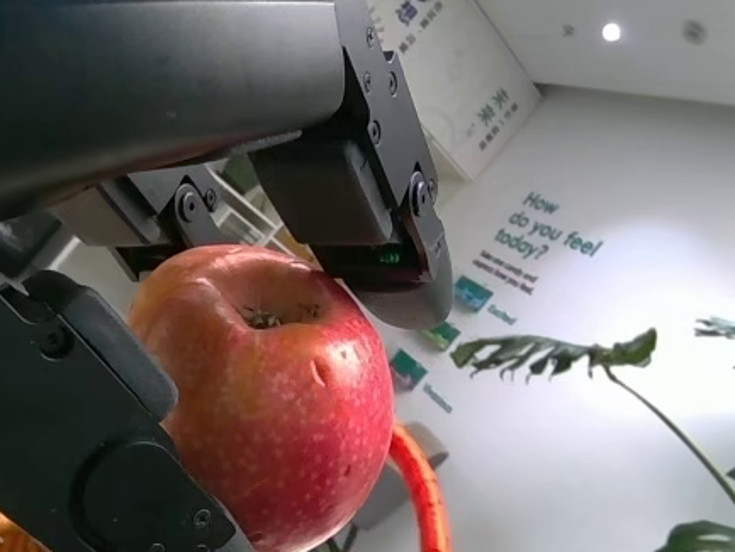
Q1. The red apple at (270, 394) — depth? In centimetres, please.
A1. 12.2 centimetres

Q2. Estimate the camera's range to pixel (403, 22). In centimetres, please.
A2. 376.0 centimetres

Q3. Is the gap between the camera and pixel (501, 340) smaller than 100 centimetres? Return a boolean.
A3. False

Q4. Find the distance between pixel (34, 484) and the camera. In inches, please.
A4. 3.4 inches

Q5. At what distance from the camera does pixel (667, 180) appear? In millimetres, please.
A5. 3173 millimetres

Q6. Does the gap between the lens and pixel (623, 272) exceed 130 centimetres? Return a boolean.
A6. True

